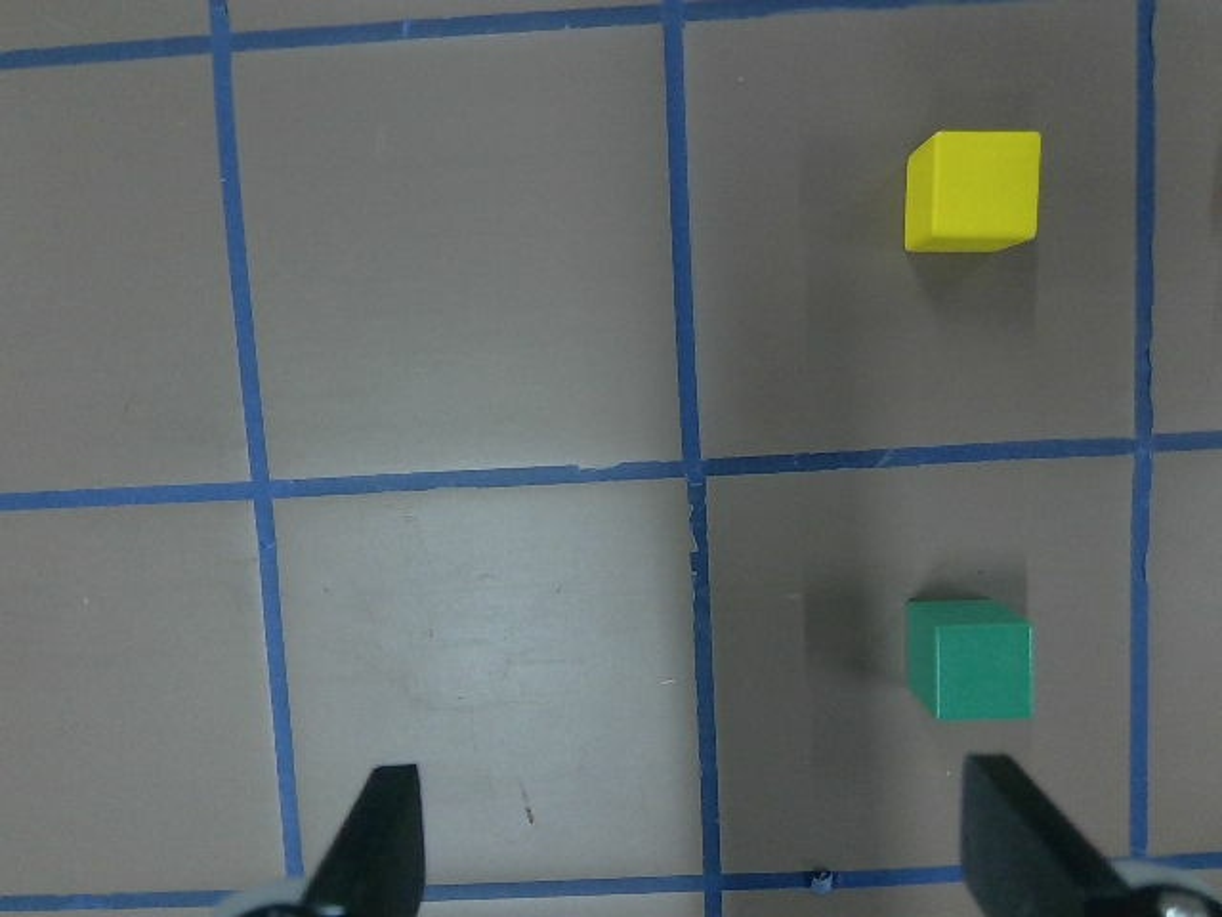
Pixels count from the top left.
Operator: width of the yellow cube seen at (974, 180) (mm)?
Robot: About 61 millimetres, judging by the image.
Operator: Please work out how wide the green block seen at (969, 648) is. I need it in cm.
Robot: It's about 6.0 centimetres across.
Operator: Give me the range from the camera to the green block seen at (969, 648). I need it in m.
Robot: I'd say 0.437 metres.
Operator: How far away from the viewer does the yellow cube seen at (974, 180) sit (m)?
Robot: The camera is 0.419 metres from the yellow cube seen at (974, 180).
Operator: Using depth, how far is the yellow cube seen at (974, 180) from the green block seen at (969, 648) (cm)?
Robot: Just about 22.6 centimetres.
